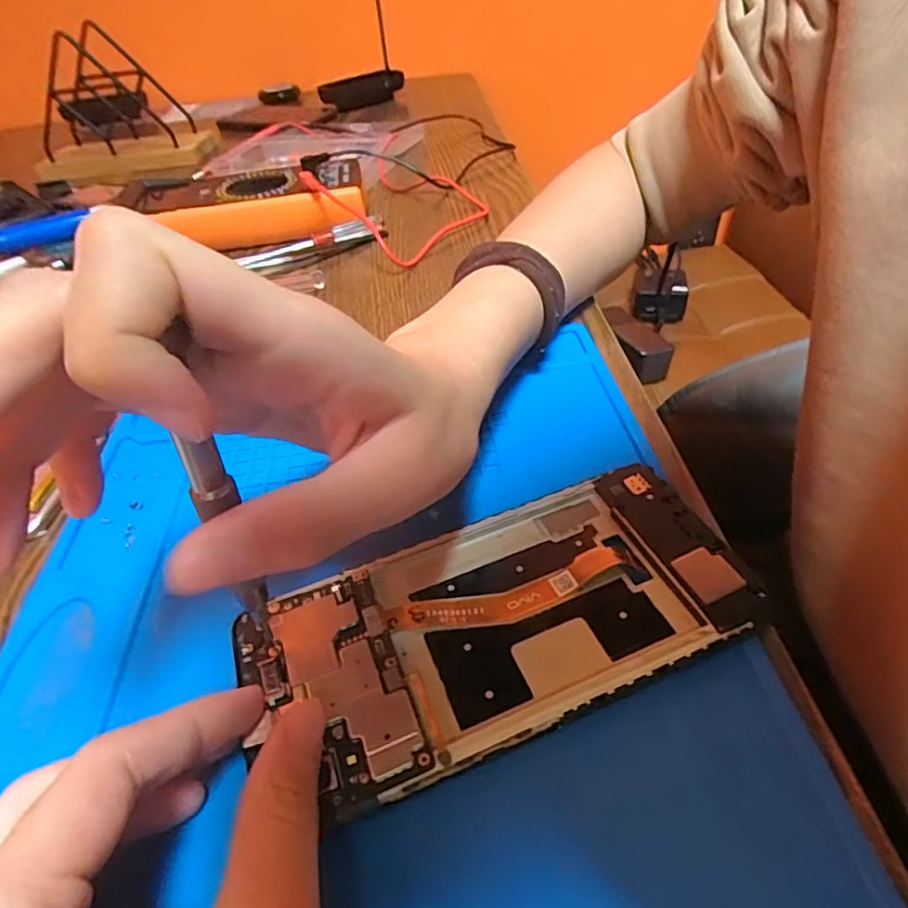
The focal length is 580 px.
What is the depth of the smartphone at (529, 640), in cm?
17.4
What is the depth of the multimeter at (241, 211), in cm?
43.1
